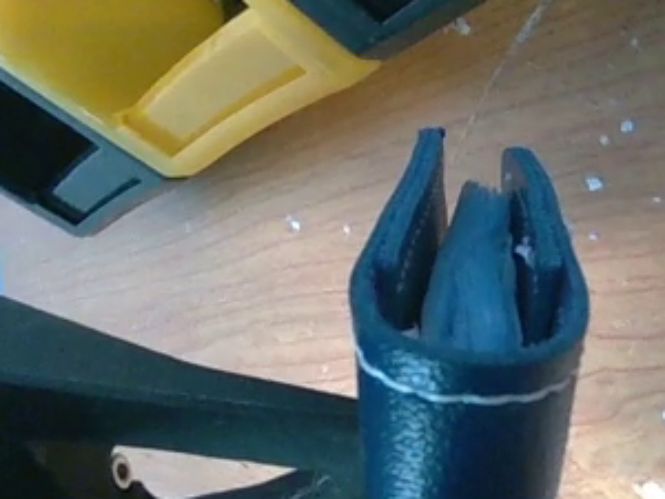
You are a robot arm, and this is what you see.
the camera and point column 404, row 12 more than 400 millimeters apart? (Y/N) N.
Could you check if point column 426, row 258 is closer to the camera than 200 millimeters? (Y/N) Y.
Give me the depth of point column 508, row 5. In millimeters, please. About 203 millimeters.
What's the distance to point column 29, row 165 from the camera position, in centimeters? I'd say 40 centimeters.
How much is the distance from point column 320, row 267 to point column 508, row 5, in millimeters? That's roughly 119 millimeters.
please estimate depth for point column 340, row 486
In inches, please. I'd estimate 5 inches.
